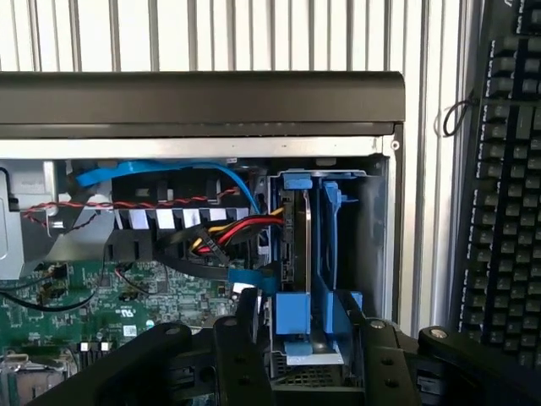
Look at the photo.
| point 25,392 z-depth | 35.0 centimeters. |
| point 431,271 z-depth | 37.6 centimeters. |
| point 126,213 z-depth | 25.6 centimeters. |
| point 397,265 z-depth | 19.5 centimeters. |
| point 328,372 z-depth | 28.3 centimeters. |
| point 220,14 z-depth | 34.2 centimeters. |
